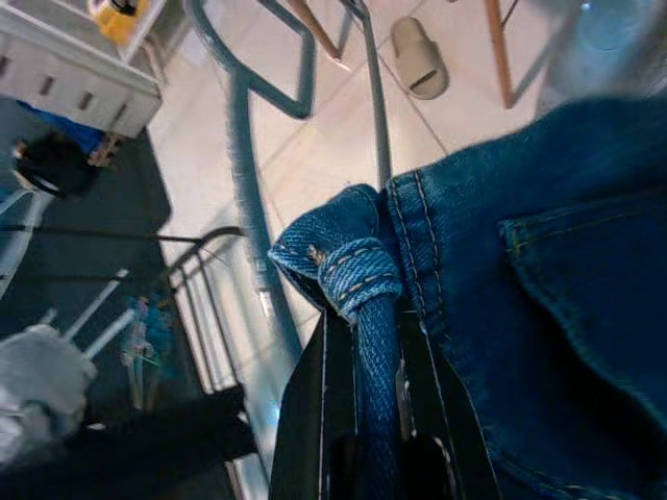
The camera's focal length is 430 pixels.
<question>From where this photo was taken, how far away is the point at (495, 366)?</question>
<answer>Somewhere near 0.121 meters.</answer>
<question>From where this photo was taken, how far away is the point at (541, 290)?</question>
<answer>Somewhere near 0.127 meters.</answer>
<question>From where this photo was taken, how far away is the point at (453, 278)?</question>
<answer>Somewhere near 0.122 meters.</answer>
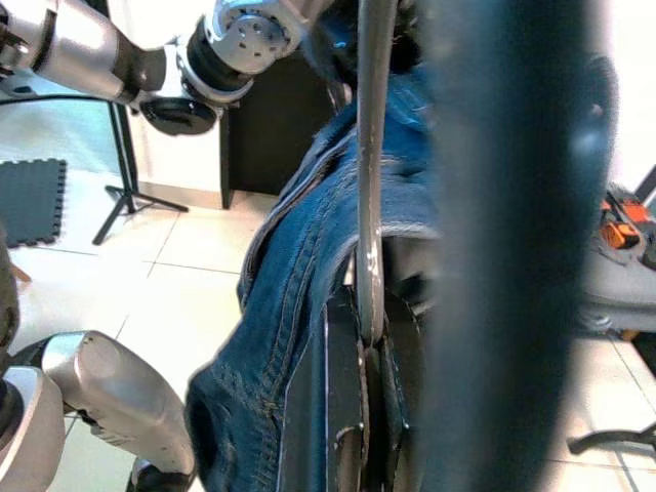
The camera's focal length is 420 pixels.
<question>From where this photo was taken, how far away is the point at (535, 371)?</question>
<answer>Somewhere near 0.086 meters.</answer>
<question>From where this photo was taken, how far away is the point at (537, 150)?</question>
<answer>Somewhere near 0.077 meters.</answer>
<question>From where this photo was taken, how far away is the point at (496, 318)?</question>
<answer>Somewhere near 0.085 meters.</answer>
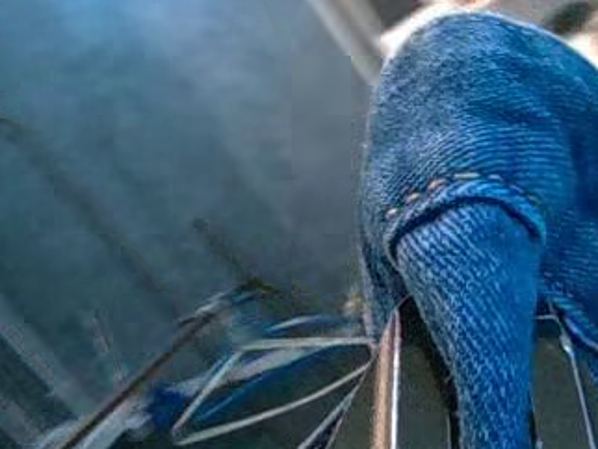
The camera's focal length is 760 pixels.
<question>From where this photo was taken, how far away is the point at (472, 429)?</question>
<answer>Somewhere near 0.072 meters.</answer>
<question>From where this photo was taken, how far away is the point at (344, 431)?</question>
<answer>Somewhere near 0.077 meters.</answer>
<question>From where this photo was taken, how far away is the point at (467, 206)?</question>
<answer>Somewhere near 0.085 meters.</answer>
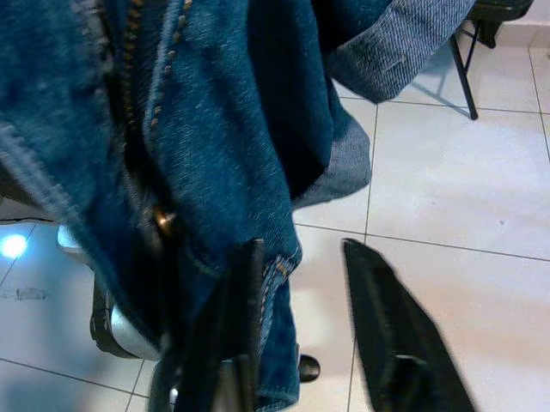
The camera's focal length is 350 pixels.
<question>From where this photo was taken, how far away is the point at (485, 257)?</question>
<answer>Somewhere near 0.894 meters.</answer>
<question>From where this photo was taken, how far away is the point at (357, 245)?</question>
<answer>Somewhere near 0.108 meters.</answer>
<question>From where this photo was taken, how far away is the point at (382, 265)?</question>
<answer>Somewhere near 0.094 meters.</answer>
